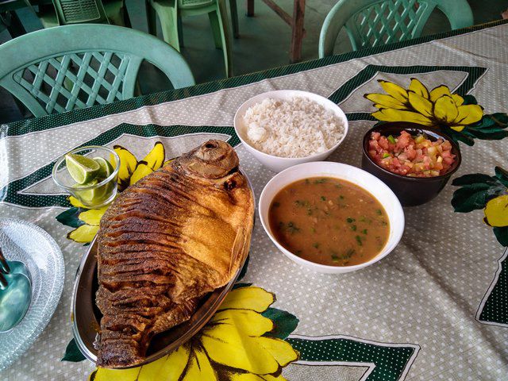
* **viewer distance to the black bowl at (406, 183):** 56.2 cm.
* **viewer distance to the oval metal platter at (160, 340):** 44.5 cm.
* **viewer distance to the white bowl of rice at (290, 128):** 66.8 cm.
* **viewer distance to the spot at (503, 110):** 76.1 cm.
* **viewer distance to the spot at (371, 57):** 88.8 cm.
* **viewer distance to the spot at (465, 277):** 53.6 cm.
